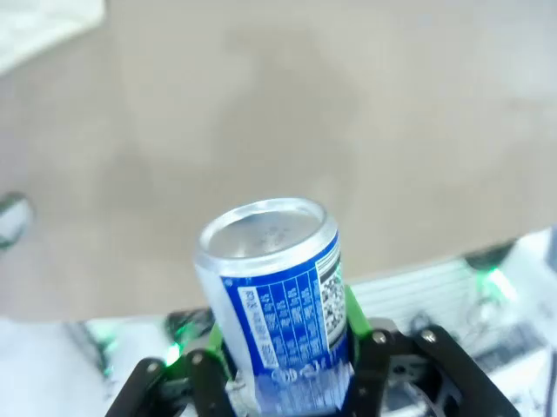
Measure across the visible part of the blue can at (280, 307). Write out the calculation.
Actual span ≈ 4.6 cm
Endpoints: (214, 315), (344, 301)
Span in the image = √((344 − 214)² + (315 − 301)²) = 131 px
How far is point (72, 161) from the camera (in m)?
0.28
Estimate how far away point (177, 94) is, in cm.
27.0
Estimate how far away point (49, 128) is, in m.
0.27
